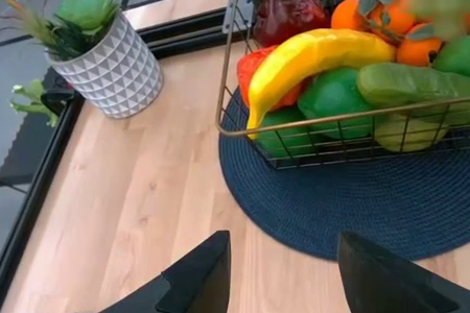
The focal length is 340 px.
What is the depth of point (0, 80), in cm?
262.1
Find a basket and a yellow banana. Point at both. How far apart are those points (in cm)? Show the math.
Basket: pixel (308, 149), depth ≈ 35.5 cm
Yellow banana: pixel (323, 49), depth ≈ 28.8 cm
Gap across the image ≈ 7.8 cm
Depth gap = 35.5 − 28.8 = 6.7 cm
Total distance = √(gap across the image² + depth gap²) = √(7.8² + 6.7²) = 10.3 cm
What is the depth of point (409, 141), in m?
0.33
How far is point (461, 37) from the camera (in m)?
0.30
